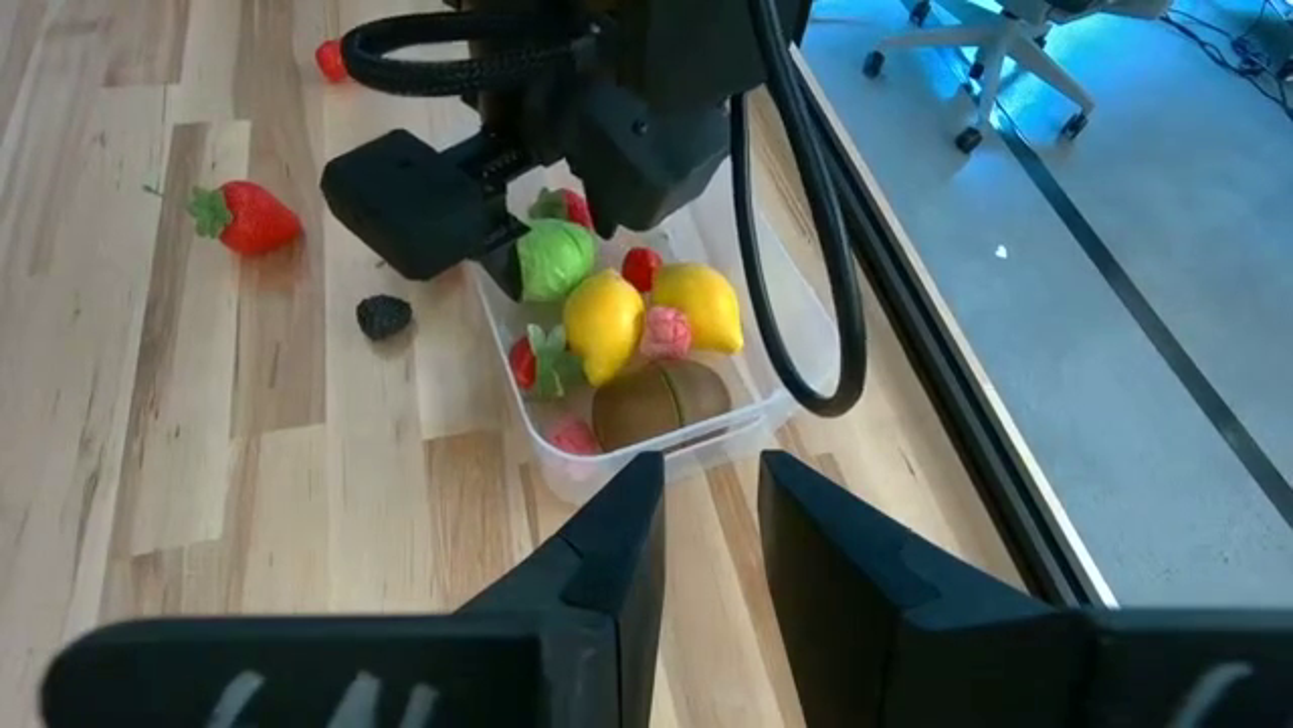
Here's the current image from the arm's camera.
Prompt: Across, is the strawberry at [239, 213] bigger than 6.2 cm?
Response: No

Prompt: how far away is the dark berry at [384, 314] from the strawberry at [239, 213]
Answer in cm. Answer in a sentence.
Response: The actual distance between the strawberry at [239, 213] and the dark berry at [384, 314] is close to 9.4 cm.

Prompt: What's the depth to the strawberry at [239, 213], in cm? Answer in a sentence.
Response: The strawberry at [239, 213] lies at roughly 33.9 cm from the camera.

